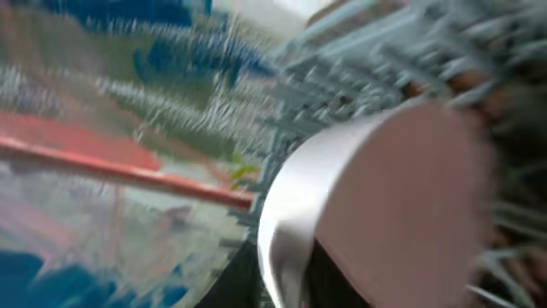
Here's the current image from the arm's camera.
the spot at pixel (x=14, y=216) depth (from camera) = 46 cm
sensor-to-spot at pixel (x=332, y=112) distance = 39 cm
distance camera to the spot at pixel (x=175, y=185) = 56 cm
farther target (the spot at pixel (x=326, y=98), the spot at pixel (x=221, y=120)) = the spot at pixel (x=221, y=120)
